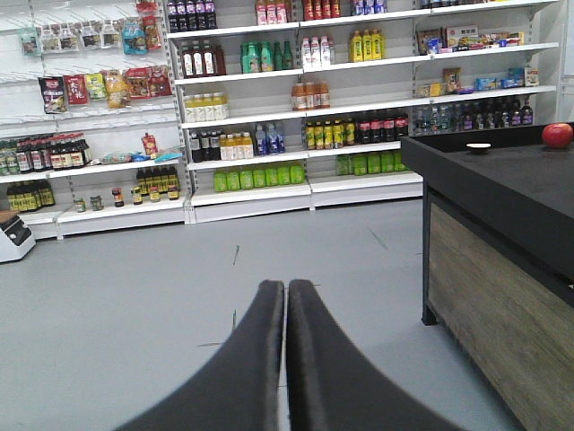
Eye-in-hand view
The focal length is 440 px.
checking depth order, the point at 513,362 or the black-topped desk located at 511,189 nearer the camera? Tell me briefly.
The nearer one is the black-topped desk located at 511,189.
For the small dark dish located at 479,146 and the point at 521,69, which is farther from the camera? Tell me briefly.
Probably the point at 521,69.
Can you tell how far the point at 293,80 is from the camera? Tell me briefly.
Around 3.45 metres.
What's the range from the camera to the point at 61,160? Tell me briefly.
I'd estimate 3.20 metres.
Which is the closer of the two, the point at 375,329 or the point at 211,219? Tell me briefly.
The point at 375,329 sits closer.
Depth of the point at 368,86 from the viewer? Tell me briefly.
The depth is 3.50 metres.
